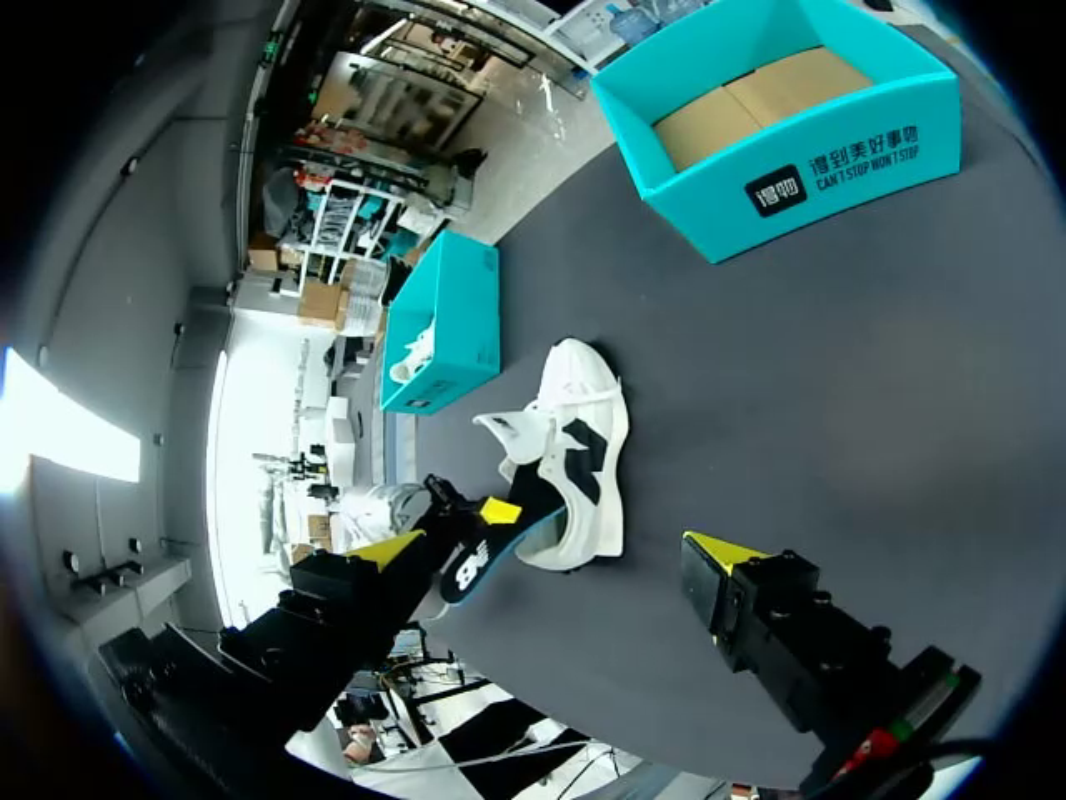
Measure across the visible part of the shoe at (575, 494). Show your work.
Physical size ≈ 21.7 cm
Edge pixels: (541, 386), (595, 556)
Size in pixels = sqrt((595 - 541)^2 + (556 - 386)^2) = 178 px
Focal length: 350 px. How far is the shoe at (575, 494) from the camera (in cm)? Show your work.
Distance = focal length * physical size / size in pixels = 350 * 21.7 / 178 = 42.7 cm
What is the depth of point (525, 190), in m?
2.17
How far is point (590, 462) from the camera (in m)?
0.40
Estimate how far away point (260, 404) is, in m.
3.20
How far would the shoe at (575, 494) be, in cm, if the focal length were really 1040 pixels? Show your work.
Distance = focal length * physical size / size in pixels = 1040 * 21.7 / 178 = 126.8 cm
